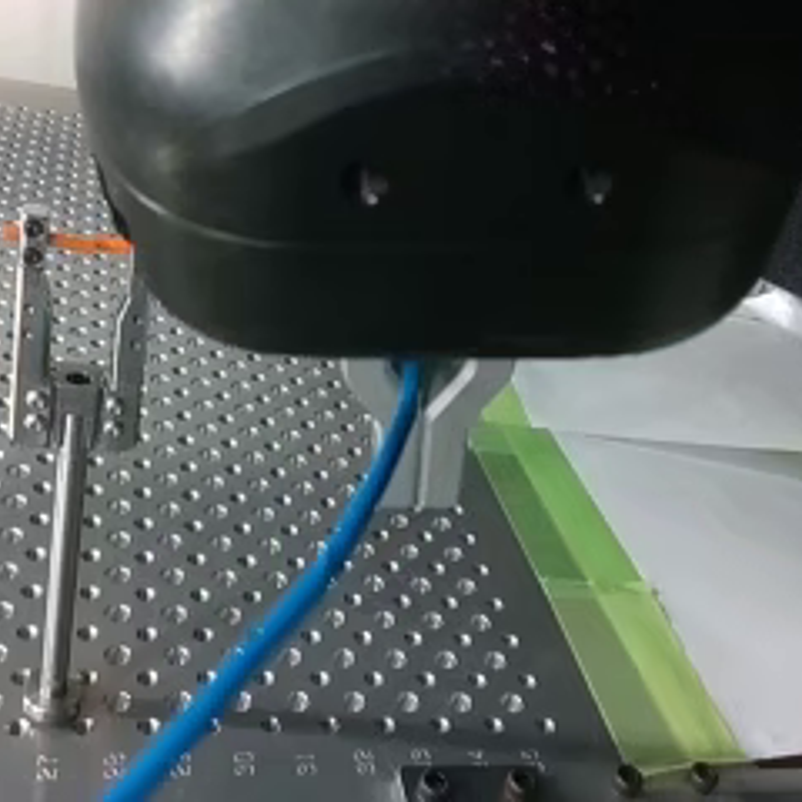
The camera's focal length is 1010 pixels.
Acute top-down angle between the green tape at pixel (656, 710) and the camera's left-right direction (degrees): 76
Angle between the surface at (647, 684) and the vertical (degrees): 89
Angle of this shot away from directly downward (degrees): 60
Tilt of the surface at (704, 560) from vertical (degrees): 88
